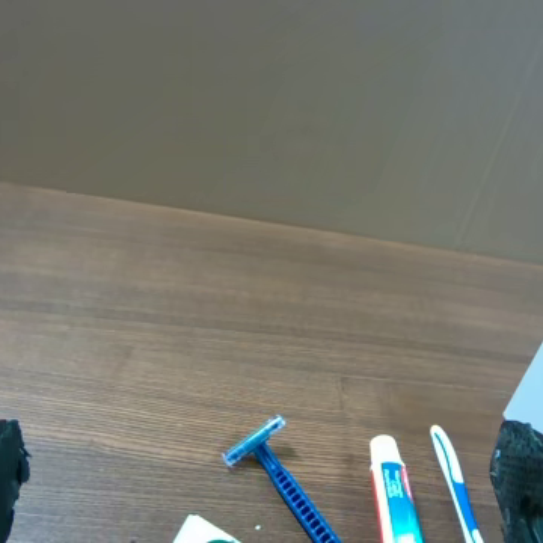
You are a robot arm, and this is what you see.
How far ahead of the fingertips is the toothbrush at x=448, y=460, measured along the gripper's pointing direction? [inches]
About 6.1 inches.

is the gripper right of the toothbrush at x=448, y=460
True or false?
false

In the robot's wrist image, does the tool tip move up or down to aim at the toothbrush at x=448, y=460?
Nudge it down.

